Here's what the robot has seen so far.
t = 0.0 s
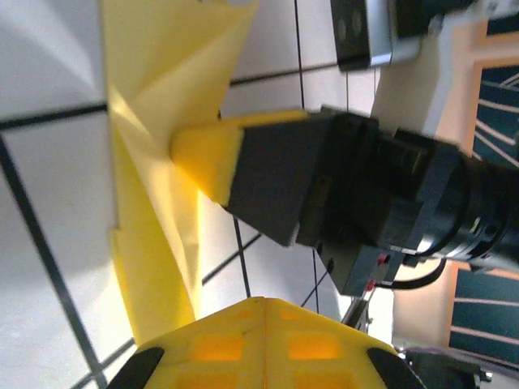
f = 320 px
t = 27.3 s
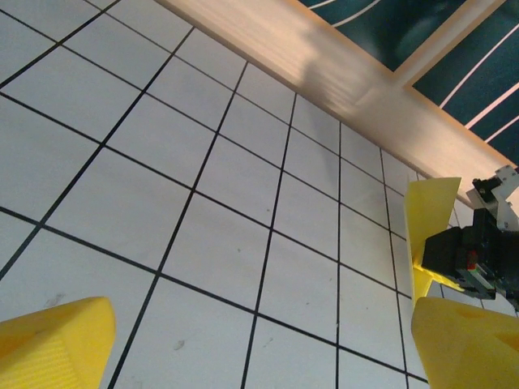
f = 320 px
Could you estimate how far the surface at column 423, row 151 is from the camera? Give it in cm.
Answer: Somewhere near 64.3cm.
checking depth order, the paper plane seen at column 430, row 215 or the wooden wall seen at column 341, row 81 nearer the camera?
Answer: Closer: the paper plane
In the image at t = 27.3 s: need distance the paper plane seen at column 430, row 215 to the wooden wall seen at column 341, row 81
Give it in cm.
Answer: I'd say 29.7cm.
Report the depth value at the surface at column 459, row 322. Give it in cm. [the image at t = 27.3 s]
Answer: Roughly 7.5cm from the viewpoint.
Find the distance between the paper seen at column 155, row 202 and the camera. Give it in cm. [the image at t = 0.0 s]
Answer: Around 14.5cm.
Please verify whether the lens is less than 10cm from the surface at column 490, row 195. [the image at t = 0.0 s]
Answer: No.
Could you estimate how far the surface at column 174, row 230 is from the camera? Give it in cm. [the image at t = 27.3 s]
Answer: About 30.6cm from the camera.
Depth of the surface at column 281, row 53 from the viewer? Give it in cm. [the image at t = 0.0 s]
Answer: Roughly 21.8cm.
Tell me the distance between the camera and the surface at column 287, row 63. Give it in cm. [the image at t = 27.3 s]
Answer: The camera is 55.5cm from the surface at column 287, row 63.
